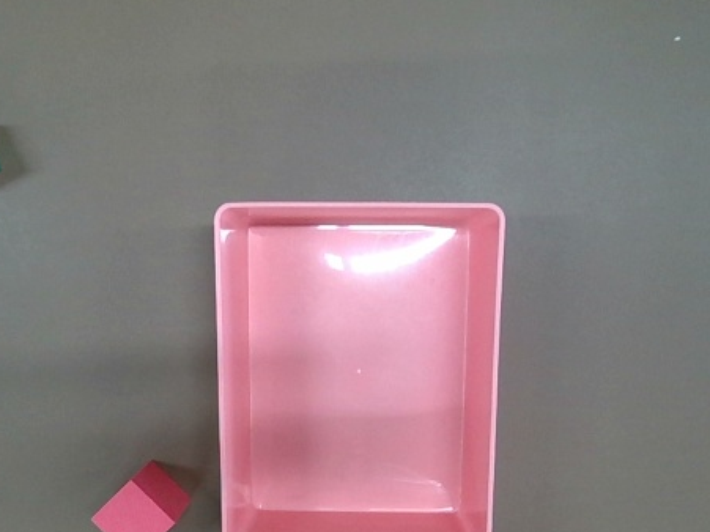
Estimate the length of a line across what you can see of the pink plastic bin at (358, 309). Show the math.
Physical span ≈ 24.3 cm
Edges: (219, 386), (495, 386)
Apparent span = 495 − 219 = 276 px
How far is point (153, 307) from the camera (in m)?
0.618
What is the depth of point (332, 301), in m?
0.608
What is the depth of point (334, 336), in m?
0.613
